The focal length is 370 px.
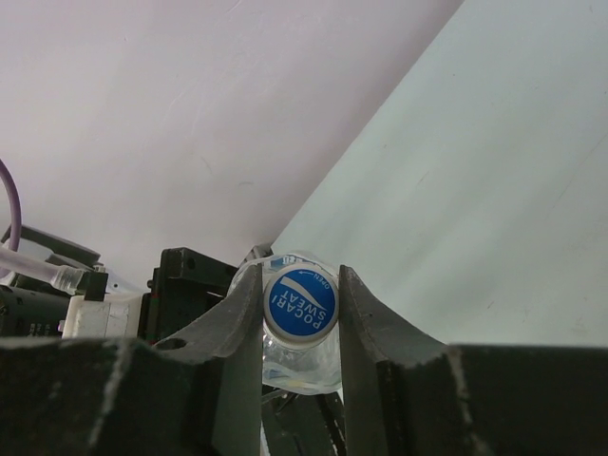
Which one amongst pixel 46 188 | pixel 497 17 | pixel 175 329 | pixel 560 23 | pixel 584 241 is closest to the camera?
pixel 175 329

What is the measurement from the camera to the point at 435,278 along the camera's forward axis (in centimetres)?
49.5

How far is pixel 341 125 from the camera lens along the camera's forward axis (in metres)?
0.835

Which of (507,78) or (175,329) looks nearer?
(175,329)

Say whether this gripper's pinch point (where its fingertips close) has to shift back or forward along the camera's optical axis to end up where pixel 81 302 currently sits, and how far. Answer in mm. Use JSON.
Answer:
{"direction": "forward", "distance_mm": 42}

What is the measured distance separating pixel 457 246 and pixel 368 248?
0.161m

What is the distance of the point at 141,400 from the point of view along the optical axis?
0.037 meters

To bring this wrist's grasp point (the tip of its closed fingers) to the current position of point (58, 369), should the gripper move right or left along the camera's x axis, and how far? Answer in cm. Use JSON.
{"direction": "left", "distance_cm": 2.1}

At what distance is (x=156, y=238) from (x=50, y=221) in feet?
0.663

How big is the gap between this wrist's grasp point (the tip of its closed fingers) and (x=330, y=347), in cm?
5.0

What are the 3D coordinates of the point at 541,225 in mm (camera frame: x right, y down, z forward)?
(267, -5, 420)

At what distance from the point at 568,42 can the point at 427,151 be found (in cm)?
23.3

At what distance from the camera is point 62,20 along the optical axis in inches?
23.21

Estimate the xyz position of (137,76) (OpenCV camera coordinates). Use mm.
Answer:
(-308, -277, 663)

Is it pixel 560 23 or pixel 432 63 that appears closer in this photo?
pixel 560 23

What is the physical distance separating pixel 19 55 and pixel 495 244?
769 mm

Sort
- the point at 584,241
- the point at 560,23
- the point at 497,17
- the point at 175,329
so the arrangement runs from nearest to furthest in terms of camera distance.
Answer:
the point at 175,329
the point at 584,241
the point at 560,23
the point at 497,17

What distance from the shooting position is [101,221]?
0.770m

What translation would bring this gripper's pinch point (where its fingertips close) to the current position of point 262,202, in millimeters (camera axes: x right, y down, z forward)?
(-105, -81, 720)

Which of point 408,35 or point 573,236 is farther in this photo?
point 408,35

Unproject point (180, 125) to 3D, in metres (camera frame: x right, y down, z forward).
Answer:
(-0.251, -0.206, 0.729)

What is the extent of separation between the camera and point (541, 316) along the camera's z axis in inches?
14.93

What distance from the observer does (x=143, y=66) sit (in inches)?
25.93

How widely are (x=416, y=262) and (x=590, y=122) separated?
267mm

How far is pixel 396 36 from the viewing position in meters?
0.775

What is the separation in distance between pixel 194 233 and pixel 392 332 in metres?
0.822

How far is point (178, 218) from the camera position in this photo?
0.821 metres
